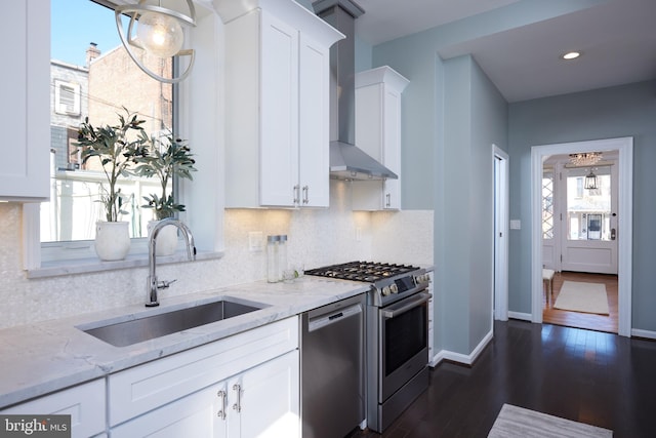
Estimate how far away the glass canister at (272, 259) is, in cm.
244.9
